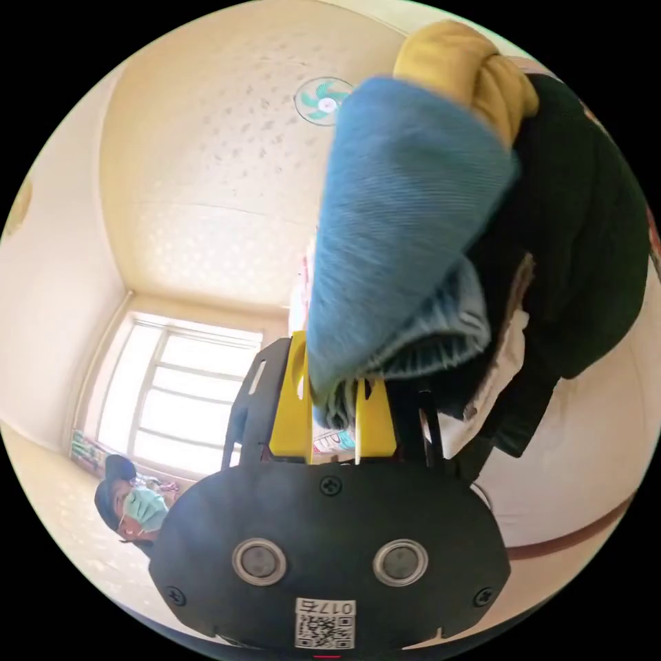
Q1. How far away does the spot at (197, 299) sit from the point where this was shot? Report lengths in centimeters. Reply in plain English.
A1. In camera coordinates, the spot at (197, 299) has a depth of 218cm.

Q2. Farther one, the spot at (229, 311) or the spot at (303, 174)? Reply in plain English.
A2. Depth comparison of the spot at (229, 311) and the spot at (303, 174): the farther is the spot at (229, 311).

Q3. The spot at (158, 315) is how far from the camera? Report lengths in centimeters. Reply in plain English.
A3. The spot at (158, 315) is at a depth of 195cm.

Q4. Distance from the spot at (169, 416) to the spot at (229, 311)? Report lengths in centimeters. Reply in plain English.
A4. The 3D distance between the spot at (229, 311) and the spot at (169, 416) comes to 153cm.

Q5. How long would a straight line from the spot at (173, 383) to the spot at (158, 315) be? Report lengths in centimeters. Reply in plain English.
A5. In the real scene, the spot at (173, 383) and the spot at (158, 315) are separated by 95cm, point to point.

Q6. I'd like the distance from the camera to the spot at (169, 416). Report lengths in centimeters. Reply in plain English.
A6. The distance between the lens and the spot at (169, 416) is 165cm.

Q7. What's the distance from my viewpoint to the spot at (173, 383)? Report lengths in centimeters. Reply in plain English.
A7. The distance from the camera to the spot at (173, 383) is 185cm.

